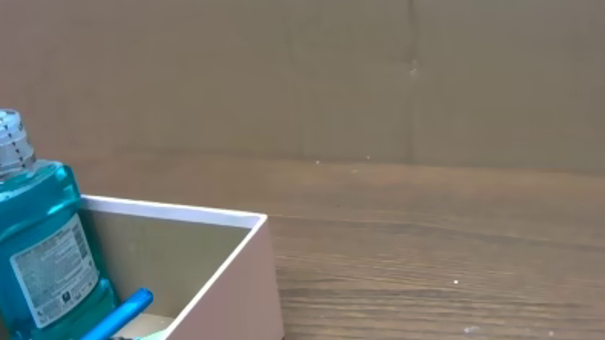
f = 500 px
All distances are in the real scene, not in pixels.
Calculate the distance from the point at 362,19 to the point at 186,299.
Around 364 mm

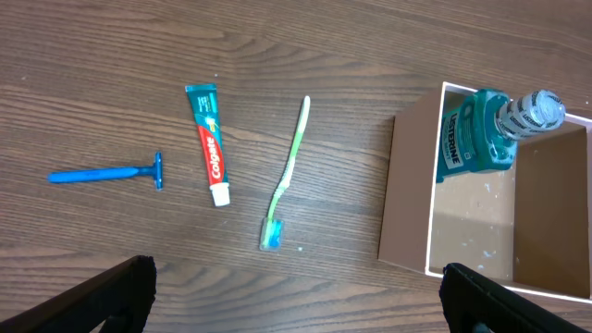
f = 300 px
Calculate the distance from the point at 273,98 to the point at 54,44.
Around 258 mm

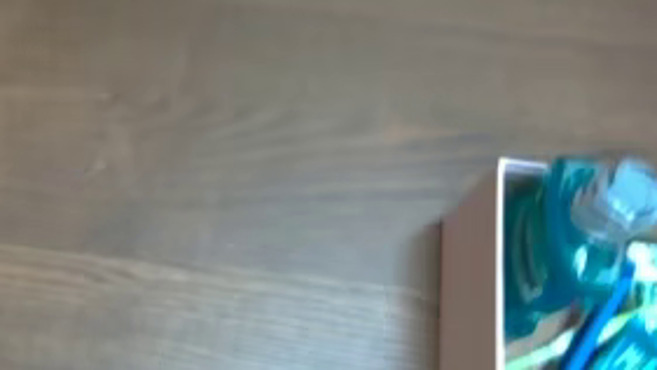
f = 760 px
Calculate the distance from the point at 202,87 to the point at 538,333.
Around 278 mm

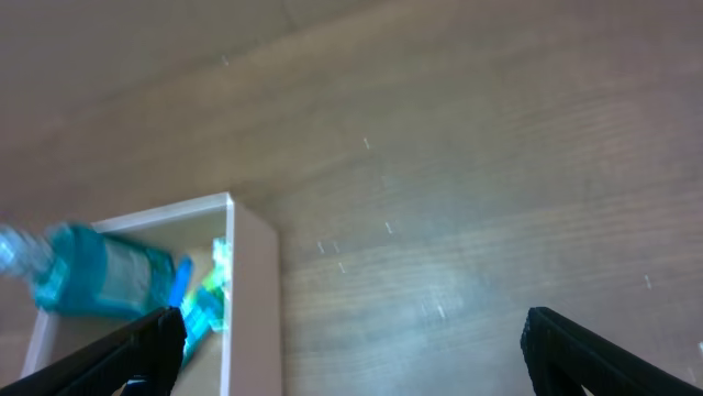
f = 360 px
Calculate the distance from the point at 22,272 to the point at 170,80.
Around 397 mm

